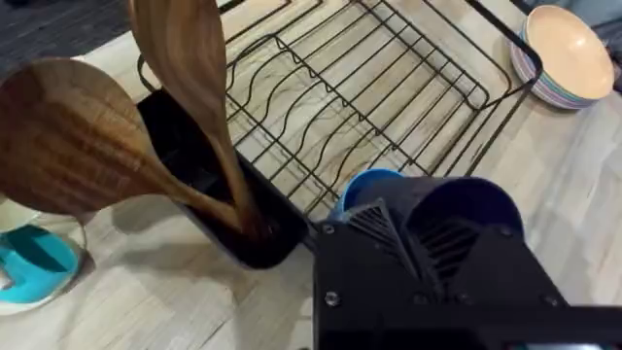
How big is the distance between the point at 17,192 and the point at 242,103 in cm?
29.7

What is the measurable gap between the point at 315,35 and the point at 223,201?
1.050 ft

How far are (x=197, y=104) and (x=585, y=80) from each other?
2.157ft

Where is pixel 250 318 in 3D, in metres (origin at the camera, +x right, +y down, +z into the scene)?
(-0.057, 0.136, 0.346)

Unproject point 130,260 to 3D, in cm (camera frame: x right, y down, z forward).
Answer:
(-16.9, 7.7, 33.6)

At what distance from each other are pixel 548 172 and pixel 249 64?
0.46m

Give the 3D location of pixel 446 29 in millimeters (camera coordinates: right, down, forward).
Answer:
(225, -242, 576)

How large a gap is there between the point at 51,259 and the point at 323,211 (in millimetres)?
254

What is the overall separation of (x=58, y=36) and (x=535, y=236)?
5.228 ft

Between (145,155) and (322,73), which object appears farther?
(322,73)

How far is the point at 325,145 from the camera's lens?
1.319 ft

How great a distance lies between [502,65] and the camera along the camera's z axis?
0.58m

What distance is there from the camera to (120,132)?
0.19 metres

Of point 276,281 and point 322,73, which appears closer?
point 276,281

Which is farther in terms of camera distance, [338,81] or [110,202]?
[338,81]

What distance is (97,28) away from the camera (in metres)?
1.35

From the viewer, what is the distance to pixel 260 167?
405 mm

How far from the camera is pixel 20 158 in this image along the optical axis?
0.498 feet

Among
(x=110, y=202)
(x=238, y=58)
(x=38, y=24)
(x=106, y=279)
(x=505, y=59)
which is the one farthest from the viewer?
(x=38, y=24)

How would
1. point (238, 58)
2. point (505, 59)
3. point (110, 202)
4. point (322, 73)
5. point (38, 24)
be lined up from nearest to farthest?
1. point (110, 202)
2. point (238, 58)
3. point (322, 73)
4. point (505, 59)
5. point (38, 24)

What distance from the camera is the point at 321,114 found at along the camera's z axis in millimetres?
452

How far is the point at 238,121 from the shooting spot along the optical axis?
41.7 cm

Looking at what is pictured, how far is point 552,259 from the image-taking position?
46.9cm
